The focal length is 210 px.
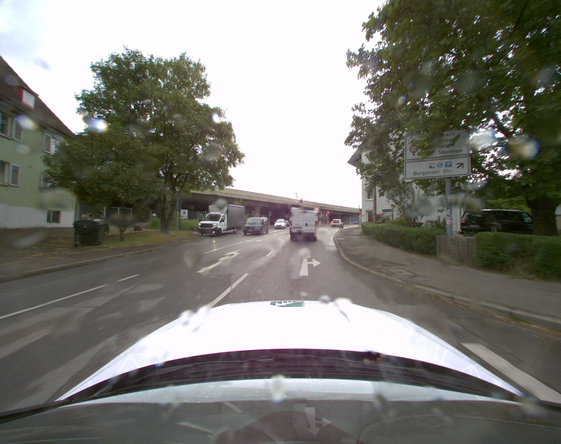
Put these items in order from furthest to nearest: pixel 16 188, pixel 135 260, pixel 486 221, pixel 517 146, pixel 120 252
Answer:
pixel 16 188
pixel 486 221
pixel 120 252
pixel 135 260
pixel 517 146

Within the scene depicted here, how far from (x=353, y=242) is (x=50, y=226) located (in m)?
22.2

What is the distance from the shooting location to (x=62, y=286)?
5.14 metres

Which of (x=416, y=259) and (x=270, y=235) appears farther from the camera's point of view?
(x=270, y=235)

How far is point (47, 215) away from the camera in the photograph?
15466 millimetres

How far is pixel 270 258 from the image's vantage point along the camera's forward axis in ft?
28.5

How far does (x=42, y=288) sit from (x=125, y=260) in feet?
12.0

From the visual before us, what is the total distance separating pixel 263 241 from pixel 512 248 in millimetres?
12236

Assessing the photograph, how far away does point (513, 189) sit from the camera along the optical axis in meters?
7.81

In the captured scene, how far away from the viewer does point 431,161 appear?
25.7 ft

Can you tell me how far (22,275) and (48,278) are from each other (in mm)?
1163

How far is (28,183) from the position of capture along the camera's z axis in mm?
14027

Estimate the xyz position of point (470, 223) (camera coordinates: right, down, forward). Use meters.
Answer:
(11.57, 0.16, 13.05)

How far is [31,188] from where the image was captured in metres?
14.3

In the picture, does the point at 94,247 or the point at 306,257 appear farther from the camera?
the point at 94,247

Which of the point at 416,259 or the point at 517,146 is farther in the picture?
the point at 416,259

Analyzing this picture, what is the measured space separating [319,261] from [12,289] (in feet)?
28.0

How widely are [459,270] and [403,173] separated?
3.97m

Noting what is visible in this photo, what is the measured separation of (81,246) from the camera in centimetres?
1115

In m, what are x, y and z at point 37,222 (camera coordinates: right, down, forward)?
(-17.33, 0.15, 14.73)

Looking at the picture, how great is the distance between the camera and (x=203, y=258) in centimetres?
910

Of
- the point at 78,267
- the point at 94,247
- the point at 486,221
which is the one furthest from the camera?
the point at 486,221

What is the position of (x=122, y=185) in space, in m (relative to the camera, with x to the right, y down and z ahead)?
(-8.08, -1.75, 10.48)
